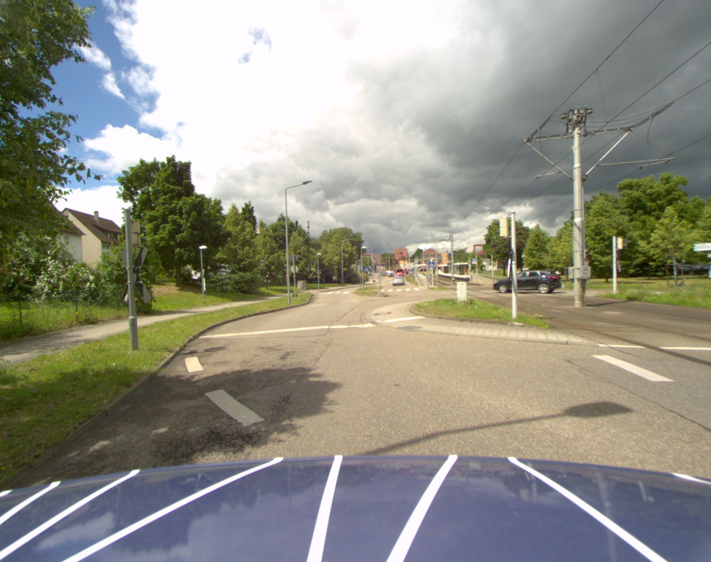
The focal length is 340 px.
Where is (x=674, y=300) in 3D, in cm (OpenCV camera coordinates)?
(1290, 80, 1445)

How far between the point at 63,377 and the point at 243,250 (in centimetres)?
2864

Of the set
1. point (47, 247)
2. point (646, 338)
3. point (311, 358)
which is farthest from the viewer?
point (646, 338)

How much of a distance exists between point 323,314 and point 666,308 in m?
13.8

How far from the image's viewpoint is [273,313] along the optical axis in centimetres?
1915

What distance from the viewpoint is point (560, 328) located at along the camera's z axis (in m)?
9.45

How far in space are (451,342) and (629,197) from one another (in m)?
51.1

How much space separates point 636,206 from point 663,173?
452 centimetres

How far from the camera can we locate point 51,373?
5.52m

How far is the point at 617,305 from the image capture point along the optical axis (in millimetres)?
14516

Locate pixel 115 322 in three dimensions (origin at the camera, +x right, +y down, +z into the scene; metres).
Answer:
(-10.04, 1.74, 13.54)

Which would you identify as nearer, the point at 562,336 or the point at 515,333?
the point at 562,336

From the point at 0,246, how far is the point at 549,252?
205 ft

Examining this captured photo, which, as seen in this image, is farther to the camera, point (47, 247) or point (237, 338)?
point (237, 338)

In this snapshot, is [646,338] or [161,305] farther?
[161,305]

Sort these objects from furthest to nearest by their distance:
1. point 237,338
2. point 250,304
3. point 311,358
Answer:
point 250,304 → point 237,338 → point 311,358

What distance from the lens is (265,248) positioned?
1583 inches

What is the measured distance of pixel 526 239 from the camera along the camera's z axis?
202 feet

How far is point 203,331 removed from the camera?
12.0m

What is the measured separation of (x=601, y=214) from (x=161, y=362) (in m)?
44.5

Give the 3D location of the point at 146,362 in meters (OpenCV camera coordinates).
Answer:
(-4.32, 1.67, 6.70)

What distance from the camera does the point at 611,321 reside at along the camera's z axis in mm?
10646

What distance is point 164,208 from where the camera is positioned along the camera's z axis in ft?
85.2
